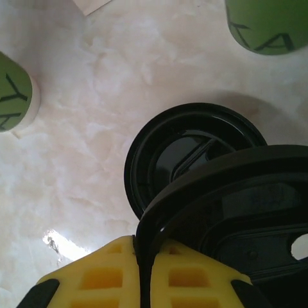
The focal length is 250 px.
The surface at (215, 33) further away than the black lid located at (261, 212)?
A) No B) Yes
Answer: B
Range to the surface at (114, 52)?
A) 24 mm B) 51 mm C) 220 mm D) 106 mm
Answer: C
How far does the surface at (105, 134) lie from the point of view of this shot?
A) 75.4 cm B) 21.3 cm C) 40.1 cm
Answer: B
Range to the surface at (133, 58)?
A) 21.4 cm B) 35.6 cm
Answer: A
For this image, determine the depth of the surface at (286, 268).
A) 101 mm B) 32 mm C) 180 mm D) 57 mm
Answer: A
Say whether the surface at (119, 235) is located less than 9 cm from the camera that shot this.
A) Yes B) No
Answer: B
